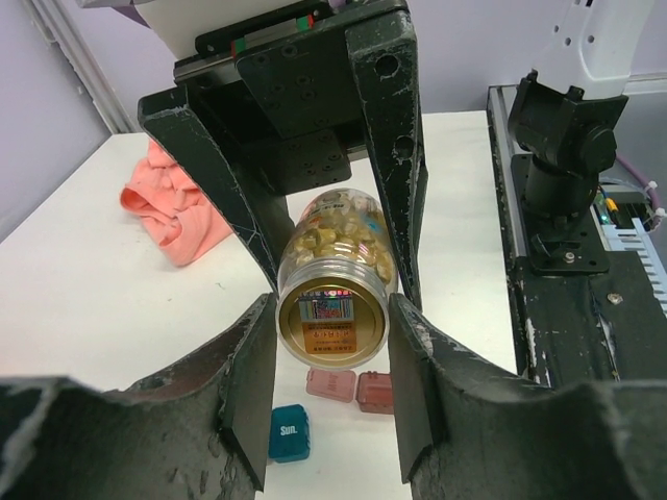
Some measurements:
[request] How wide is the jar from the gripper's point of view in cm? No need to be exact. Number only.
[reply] 5
